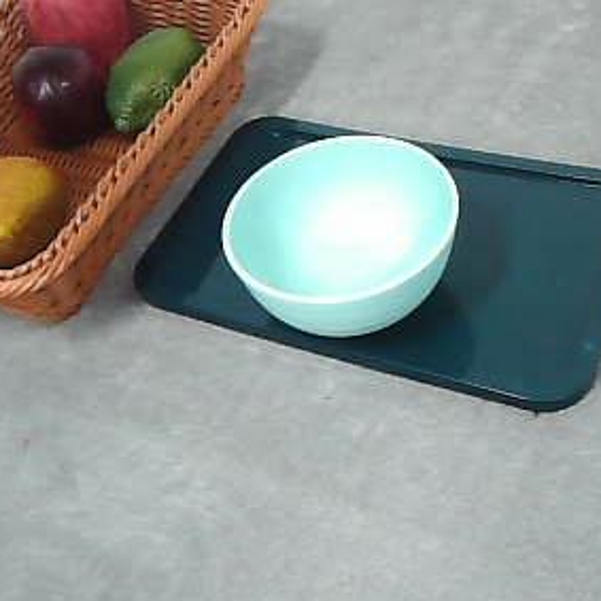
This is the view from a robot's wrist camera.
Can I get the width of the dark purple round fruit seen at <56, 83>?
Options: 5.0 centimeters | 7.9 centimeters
5.0 centimeters
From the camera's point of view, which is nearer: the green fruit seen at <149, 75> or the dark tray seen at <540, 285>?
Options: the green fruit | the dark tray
the dark tray
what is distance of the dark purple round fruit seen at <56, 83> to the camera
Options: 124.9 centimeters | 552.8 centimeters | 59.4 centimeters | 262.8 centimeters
59.4 centimeters
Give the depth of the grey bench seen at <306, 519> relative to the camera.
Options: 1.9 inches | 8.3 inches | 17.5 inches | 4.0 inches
17.5 inches
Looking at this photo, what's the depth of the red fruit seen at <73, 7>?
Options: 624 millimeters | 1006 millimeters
624 millimeters
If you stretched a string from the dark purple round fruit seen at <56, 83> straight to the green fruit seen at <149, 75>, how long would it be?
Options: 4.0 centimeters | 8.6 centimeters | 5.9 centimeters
5.9 centimeters
